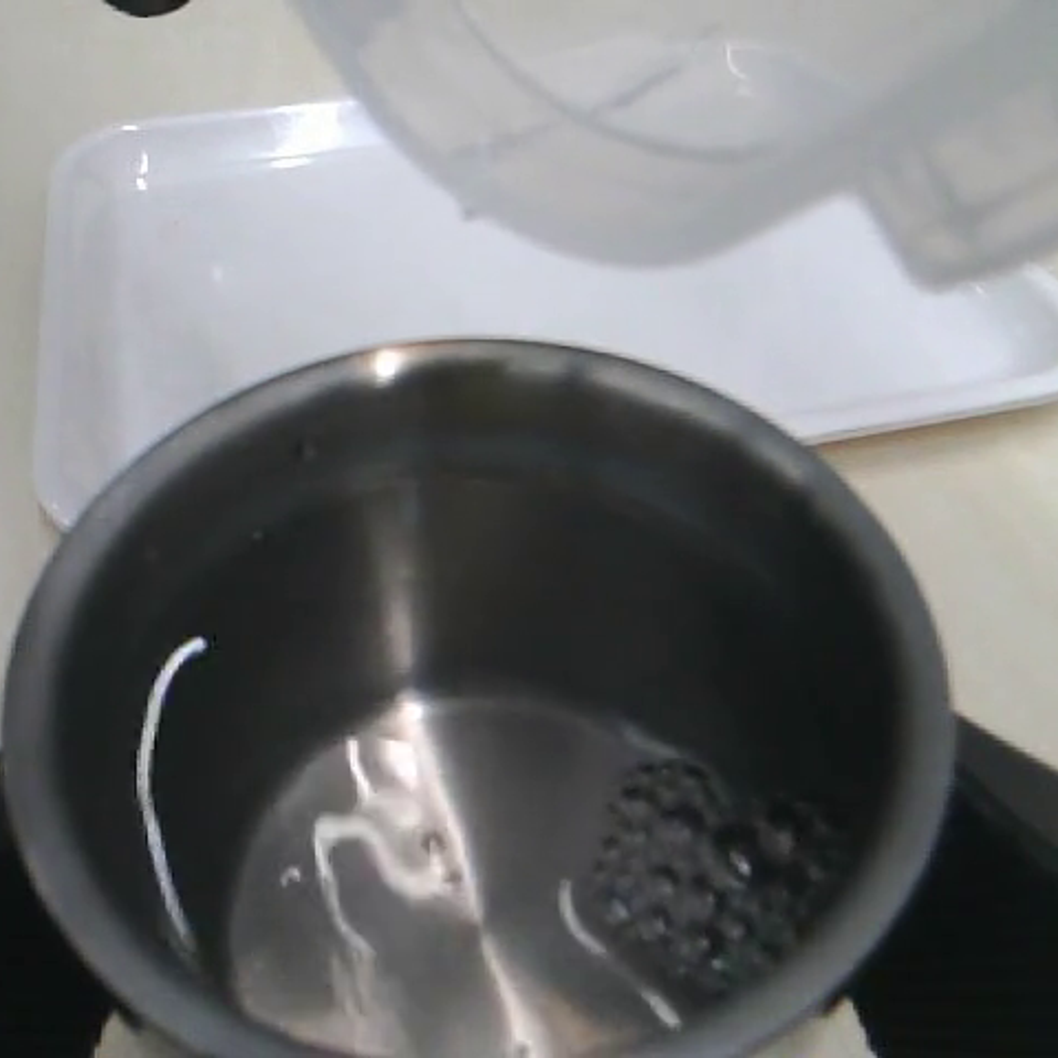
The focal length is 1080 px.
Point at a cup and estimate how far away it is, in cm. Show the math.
Position in the image: (56, 664)
Edge pixels: (5, 698), (948, 698)
Size in pixels = 948 - 5 = 943 px
Physical size ≈ 7.1 cm
Depth = focal length * physical size / size in pixels = 1080 * 7.1 / 943 = 8.1 cm
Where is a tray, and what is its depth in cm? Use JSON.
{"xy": [232, 245], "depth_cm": 32.7}
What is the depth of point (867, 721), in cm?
8.8
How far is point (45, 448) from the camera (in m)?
0.250
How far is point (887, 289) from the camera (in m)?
0.311
